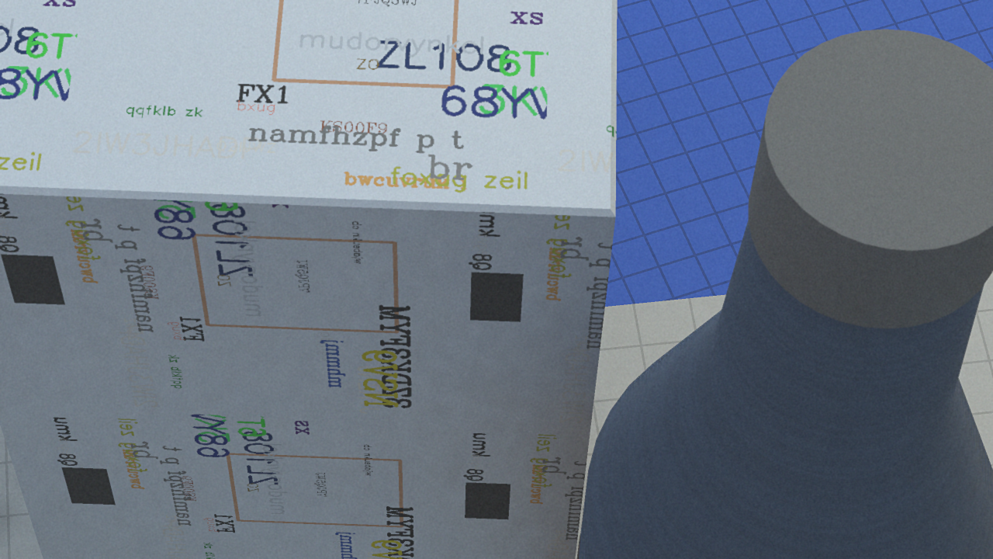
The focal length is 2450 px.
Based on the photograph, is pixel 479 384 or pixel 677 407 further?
pixel 479 384

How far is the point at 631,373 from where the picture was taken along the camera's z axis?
0.523m

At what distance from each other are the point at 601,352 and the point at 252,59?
7.39 inches

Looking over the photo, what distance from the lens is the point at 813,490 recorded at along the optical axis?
12.36 inches

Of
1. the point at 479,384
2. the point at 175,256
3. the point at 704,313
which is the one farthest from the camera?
the point at 704,313

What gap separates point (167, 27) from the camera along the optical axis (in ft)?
1.166

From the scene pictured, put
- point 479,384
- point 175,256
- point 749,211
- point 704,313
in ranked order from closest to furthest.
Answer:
point 749,211, point 175,256, point 479,384, point 704,313

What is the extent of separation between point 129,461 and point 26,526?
99 mm

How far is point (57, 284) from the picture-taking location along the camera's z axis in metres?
0.362

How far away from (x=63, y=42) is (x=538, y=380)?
0.090 m

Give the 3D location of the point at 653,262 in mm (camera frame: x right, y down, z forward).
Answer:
(34, -4, 538)

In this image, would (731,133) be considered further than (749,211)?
Yes

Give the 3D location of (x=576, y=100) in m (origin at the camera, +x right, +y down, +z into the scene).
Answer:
(0.011, -0.026, 0.350)

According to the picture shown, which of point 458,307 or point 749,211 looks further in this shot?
point 458,307

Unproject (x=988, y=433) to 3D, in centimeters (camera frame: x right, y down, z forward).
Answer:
(10.4, 3.2, 51.7)

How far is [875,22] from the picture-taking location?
1.881 ft

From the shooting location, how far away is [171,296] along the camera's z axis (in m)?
0.364

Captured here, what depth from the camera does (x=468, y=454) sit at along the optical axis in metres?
0.405

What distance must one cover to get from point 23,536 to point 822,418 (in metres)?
0.244

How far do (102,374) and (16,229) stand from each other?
1.68 inches

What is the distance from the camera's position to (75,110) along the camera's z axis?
1.140 feet

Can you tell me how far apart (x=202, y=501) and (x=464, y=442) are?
0.170 ft

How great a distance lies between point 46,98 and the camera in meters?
0.349
